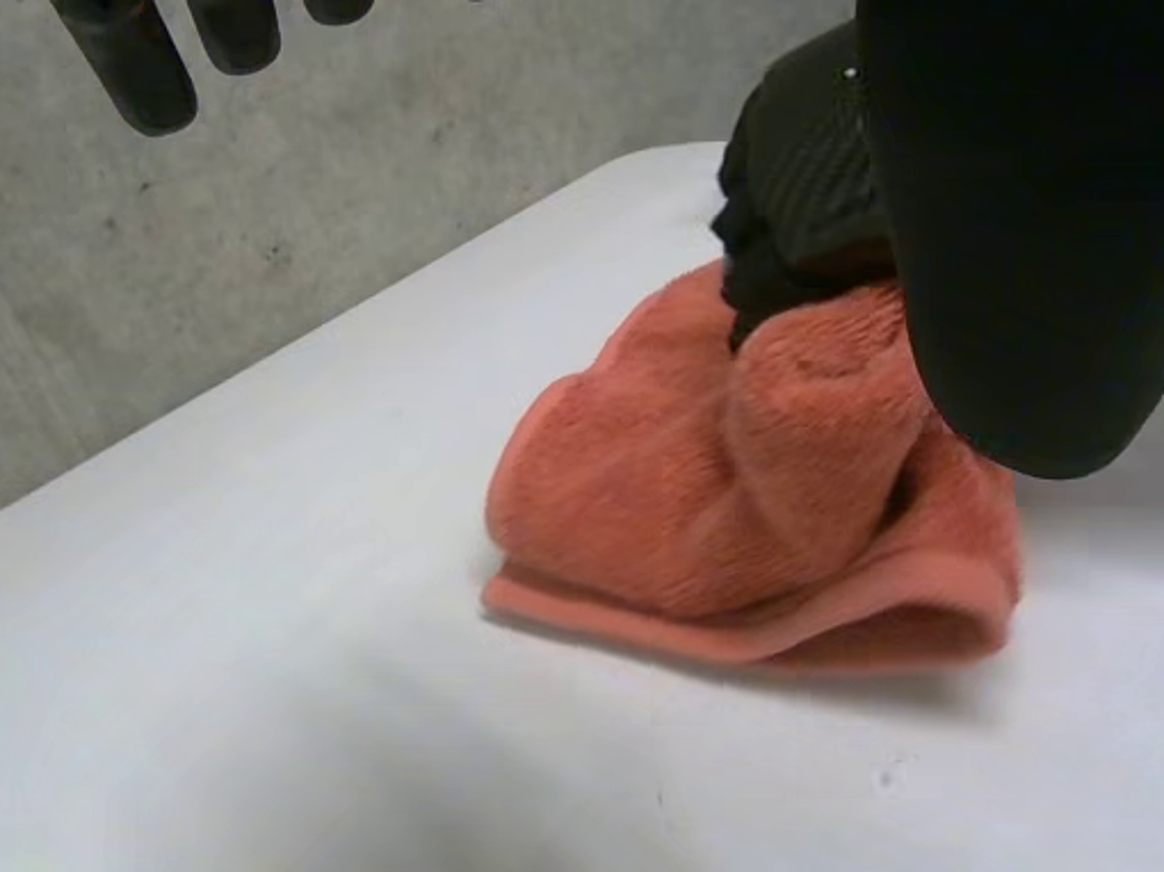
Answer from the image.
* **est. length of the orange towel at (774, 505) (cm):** 16.6
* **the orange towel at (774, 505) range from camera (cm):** 25.1
